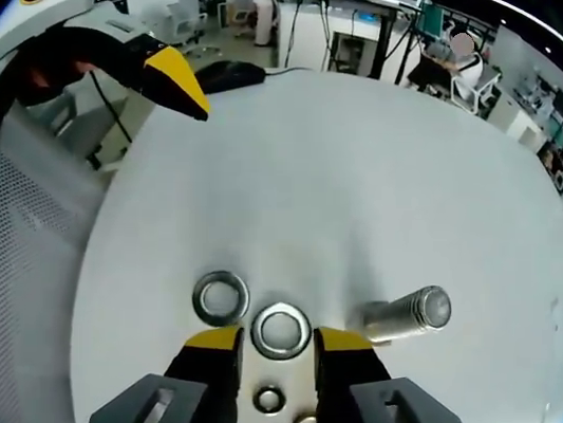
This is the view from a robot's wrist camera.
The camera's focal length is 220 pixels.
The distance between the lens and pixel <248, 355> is 10.8 cm.
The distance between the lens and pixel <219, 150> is 20.0 cm.
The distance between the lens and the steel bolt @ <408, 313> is 6.9 cm.
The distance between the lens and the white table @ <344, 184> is 18.3 cm.
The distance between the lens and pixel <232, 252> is 14.5 cm.
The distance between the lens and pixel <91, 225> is 15.3 cm.
